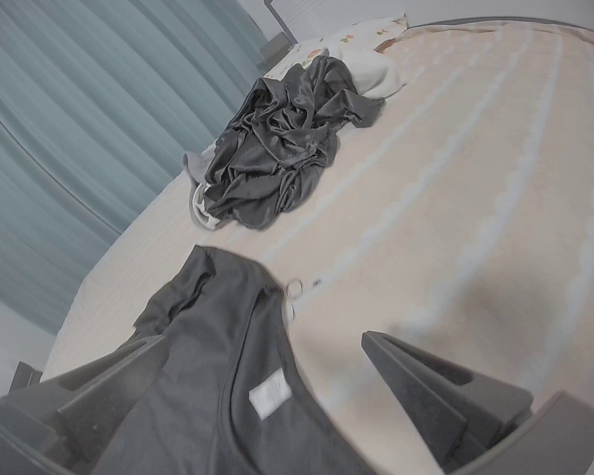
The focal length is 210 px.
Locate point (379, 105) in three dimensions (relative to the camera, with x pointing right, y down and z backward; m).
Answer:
(0.140, -0.208, -0.306)

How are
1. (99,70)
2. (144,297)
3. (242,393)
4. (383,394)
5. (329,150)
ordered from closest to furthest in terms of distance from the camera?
(383,394) → (242,393) → (329,150) → (144,297) → (99,70)

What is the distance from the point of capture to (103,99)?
0.810 metres

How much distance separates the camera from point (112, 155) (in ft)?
3.263

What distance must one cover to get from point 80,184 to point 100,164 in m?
0.221

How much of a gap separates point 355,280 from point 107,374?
0.161 m

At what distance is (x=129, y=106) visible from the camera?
0.918 metres

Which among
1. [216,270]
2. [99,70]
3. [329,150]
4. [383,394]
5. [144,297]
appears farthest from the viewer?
[99,70]

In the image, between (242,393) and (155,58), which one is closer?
(242,393)

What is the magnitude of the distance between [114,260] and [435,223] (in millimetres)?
1016

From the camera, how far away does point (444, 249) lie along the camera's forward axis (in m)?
0.143

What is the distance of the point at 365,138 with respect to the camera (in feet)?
0.927

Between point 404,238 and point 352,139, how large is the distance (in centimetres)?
19.6

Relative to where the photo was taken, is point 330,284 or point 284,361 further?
point 330,284

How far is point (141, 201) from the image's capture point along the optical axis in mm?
1225

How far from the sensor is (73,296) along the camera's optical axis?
1.230 metres

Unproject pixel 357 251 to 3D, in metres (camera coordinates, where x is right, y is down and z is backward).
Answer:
(0.052, 0.012, -0.183)

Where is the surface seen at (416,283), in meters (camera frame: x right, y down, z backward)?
(0.084, 0.032, -0.140)

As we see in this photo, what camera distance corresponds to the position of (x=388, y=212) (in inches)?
7.45

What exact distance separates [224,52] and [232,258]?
4.891ft

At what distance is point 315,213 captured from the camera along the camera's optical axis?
24.0 centimetres

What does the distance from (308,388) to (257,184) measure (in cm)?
22.3

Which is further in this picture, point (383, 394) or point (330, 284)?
point (330, 284)
